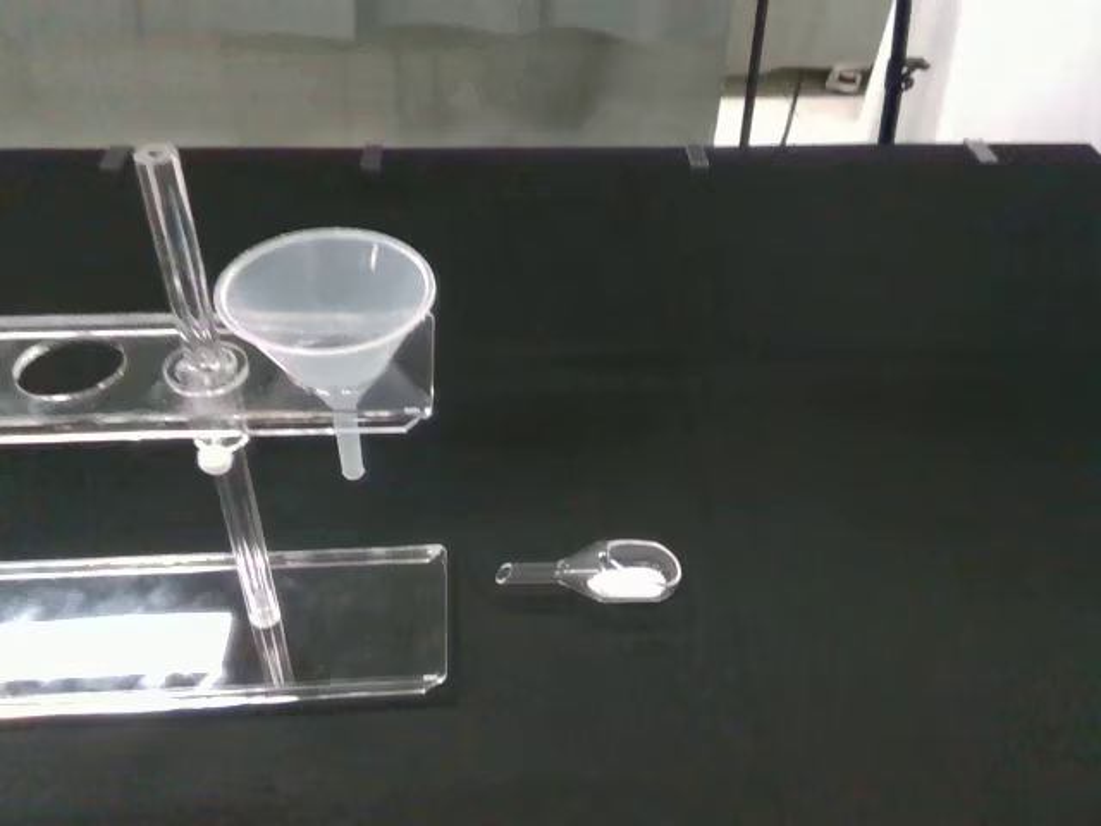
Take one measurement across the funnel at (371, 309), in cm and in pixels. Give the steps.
Real size ≈ 7.5 cm
Endpoints: (289, 374), (427, 266)
Size in pixels = √((427 - 289)² + (374 - 266)²) = 175 px
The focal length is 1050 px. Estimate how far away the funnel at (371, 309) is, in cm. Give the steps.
Distance from the camera = focal length × real size / size in pixels = 1050 × 7.5 / 175 = 45.0 cm
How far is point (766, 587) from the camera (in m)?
0.61
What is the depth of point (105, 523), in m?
0.63
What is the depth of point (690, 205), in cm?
93.8
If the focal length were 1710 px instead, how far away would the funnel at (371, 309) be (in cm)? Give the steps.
Distance from the camera = focal length × real size / size in pixels = 1710 × 7.5 / 175 = 73.3 cm
